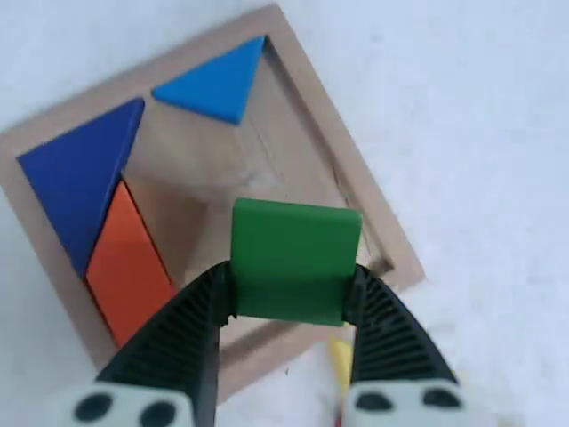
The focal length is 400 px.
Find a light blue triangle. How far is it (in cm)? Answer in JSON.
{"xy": [213, 80], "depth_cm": 15.2}
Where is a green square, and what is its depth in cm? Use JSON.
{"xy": [293, 259], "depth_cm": 11.6}
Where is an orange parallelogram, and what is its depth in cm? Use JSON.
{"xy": [128, 266], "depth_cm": 14.8}
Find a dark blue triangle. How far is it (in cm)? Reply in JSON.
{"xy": [76, 173], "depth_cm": 14.8}
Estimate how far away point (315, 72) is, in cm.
16.1
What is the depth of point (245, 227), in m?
0.114
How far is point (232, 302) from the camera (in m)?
0.121
